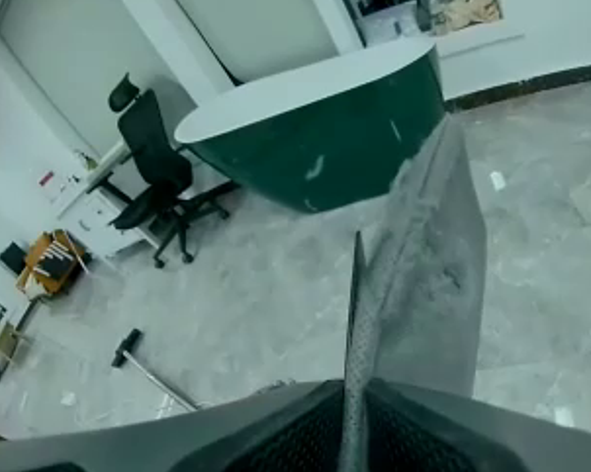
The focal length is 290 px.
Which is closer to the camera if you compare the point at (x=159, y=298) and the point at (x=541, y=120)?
The point at (x=541, y=120)

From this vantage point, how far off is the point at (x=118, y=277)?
~2.61m

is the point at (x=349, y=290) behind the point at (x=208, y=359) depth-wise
No

